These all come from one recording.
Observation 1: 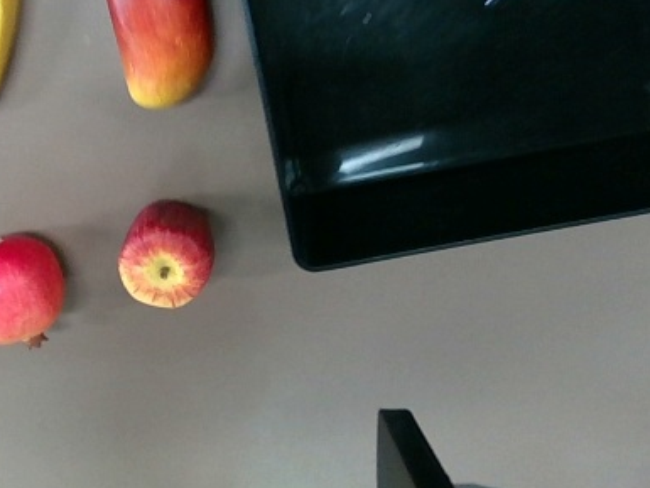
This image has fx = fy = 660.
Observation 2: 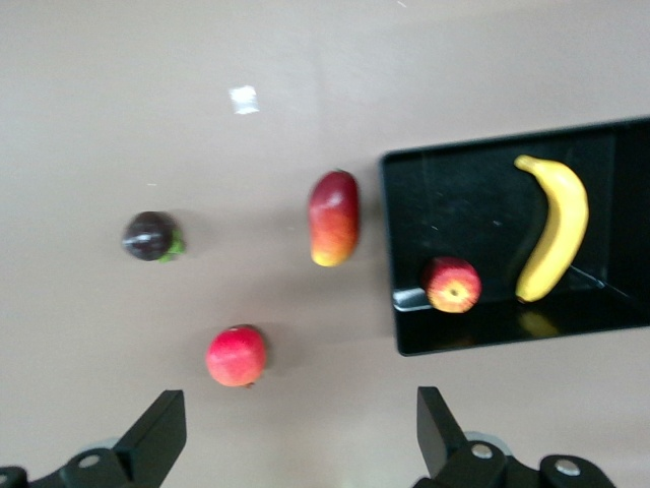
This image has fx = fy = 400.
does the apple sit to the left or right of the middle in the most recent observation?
right
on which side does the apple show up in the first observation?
left
